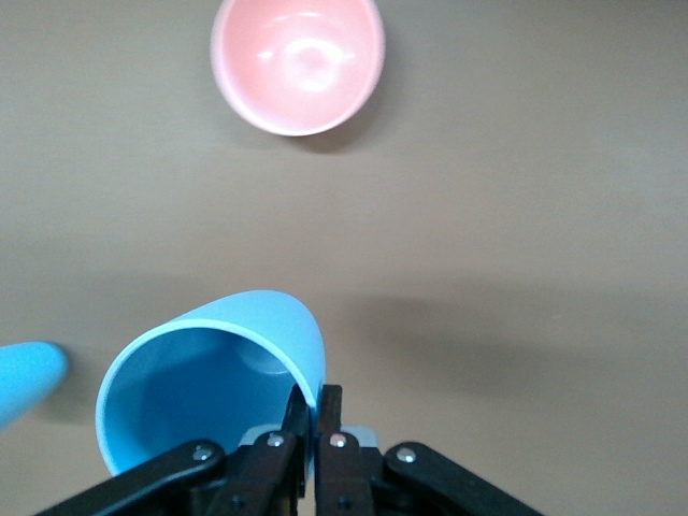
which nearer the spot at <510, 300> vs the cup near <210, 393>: the cup near <210, 393>
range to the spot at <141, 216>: 41.7 cm
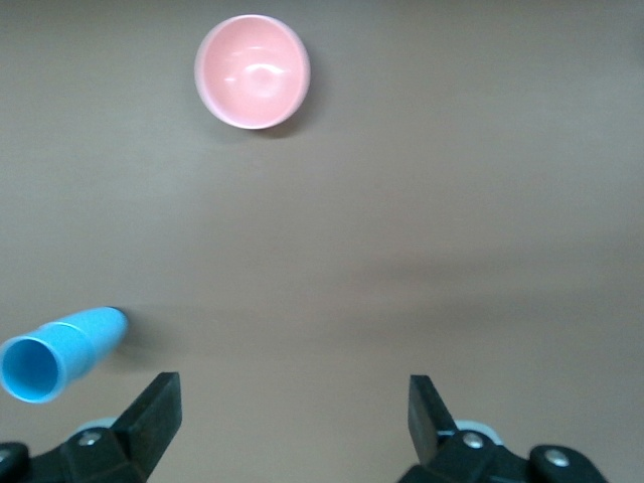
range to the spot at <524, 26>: 51.1 cm
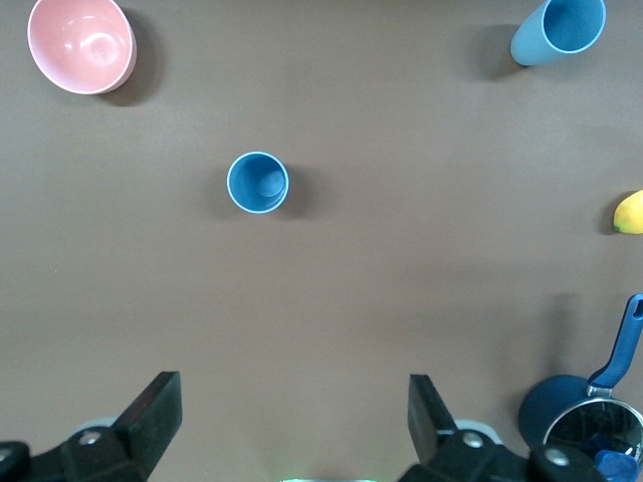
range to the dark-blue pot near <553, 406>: 61.6 cm
